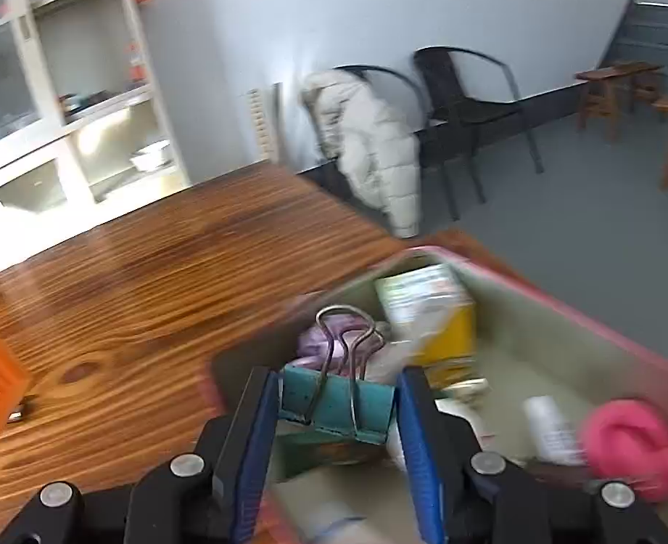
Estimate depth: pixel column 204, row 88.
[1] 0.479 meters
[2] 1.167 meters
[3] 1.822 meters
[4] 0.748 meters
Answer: [3]
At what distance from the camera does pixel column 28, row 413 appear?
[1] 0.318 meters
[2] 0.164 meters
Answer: [1]
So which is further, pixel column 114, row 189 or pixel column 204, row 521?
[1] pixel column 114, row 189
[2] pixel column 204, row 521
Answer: [1]
